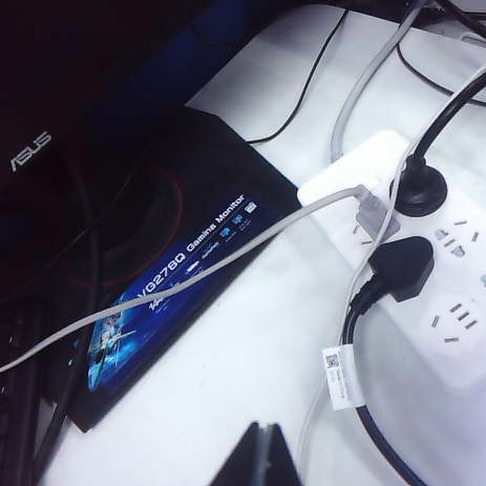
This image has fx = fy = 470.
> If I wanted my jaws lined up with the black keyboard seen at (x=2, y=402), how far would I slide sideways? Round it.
8 inches left
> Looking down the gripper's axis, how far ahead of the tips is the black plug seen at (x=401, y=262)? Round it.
Roughly 7 inches
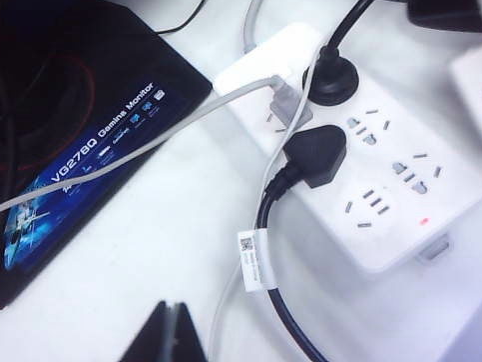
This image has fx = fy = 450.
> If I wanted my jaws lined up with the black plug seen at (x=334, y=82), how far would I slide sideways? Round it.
3 inches right
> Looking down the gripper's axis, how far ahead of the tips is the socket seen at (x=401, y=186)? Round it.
Roughly 6 inches
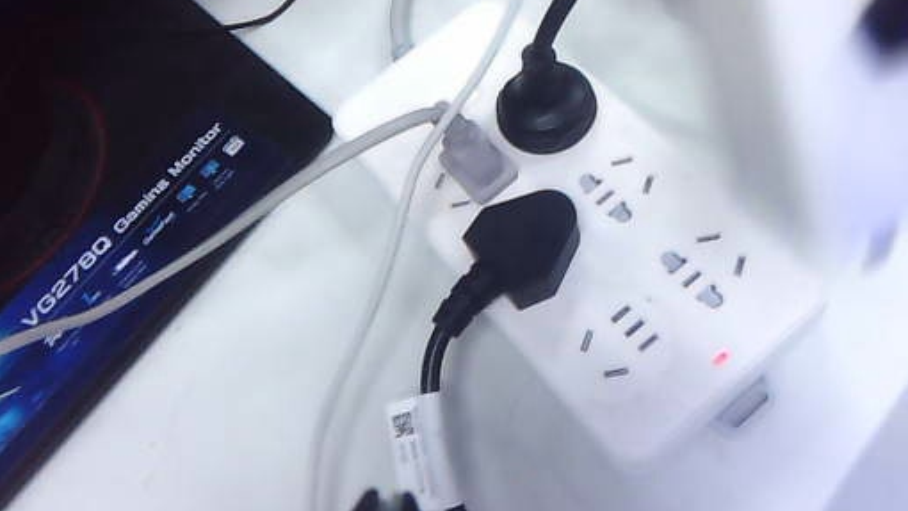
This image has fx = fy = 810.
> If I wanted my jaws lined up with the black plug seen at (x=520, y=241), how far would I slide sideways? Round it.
1 inch right
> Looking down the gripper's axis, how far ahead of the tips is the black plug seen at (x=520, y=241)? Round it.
Roughly 6 inches
